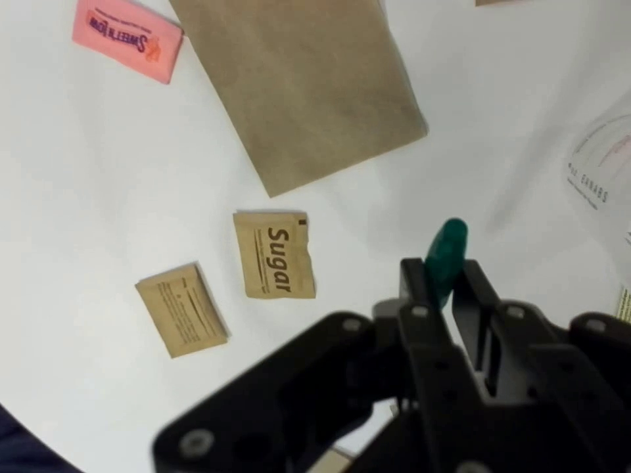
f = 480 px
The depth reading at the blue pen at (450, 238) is 157 millimetres.
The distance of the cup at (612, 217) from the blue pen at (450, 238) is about 96 millimetres.
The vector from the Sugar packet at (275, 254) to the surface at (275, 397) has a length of 227 millimetres.
